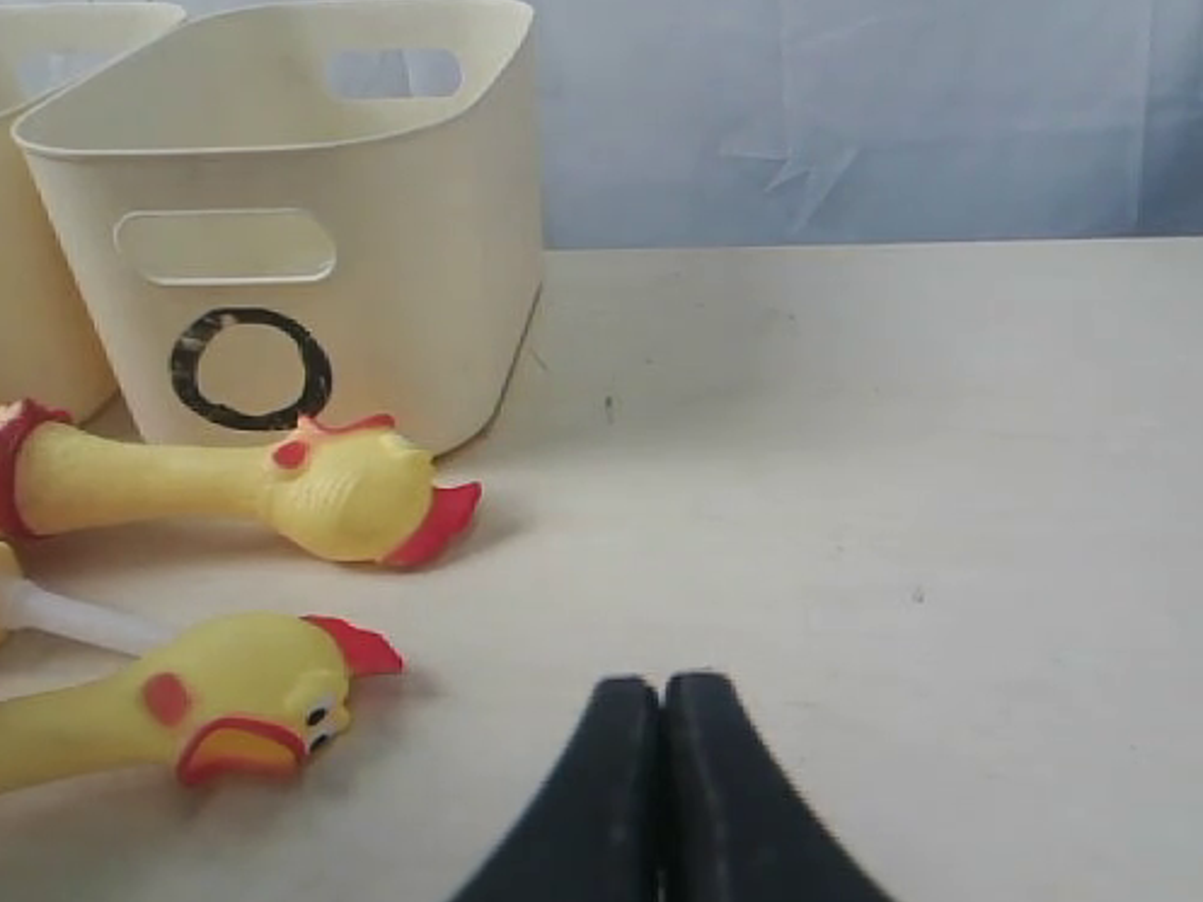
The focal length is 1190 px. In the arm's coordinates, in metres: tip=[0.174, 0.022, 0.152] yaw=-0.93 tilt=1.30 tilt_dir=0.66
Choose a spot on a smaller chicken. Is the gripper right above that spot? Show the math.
Smaller chicken: at (248, 692)
Where the gripper would land: below the image
Error right in the image ≈ -0.121 m
Error up in the image ≈ 0.157 m
Image right, in the arm's axes = (cos(yaw), sin(yaw)) = (cos(-0.93), sin(-0.93)) = (0.598, -0.802)
Image up, in the arm's axes = (-sin(yaw), cos(yaw)) = (0.802, 0.598)
Move = error right × image right + error up × image up = -0.121 × (0.598, -0.802) + 0.157 × (0.802, 0.598) = (0.054, 0.191) m
New position = tip + move = (0.174, 0.022) + (0.054, 0.191) = (0.228, 0.213) m
Distance to move = √(0.054² + 0.191²) = 0.198 m
Lined up (within 0.02 m)? 0.198 ≥ 0.02, so no
